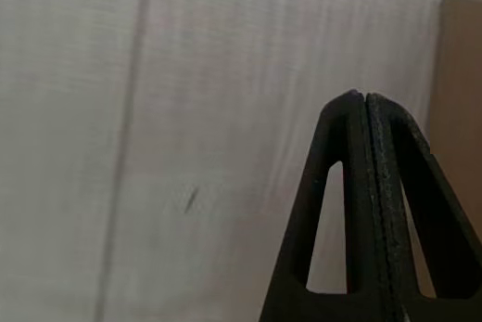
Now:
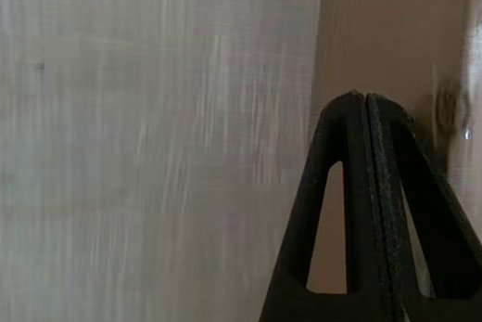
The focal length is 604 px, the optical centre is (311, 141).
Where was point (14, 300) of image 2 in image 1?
out of view
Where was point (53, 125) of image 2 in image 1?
out of view
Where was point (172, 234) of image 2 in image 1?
out of view
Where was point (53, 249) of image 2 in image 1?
out of view
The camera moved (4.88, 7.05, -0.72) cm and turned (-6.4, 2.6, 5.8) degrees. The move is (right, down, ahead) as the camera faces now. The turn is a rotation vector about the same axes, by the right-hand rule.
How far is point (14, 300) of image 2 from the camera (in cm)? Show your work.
In image 1: out of view, so can't triangulate
Depth by eye ≈ 24.5 cm
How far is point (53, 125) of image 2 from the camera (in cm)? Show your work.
In image 1: out of view, so can't triangulate
Depth by eye ≈ 22.4 cm
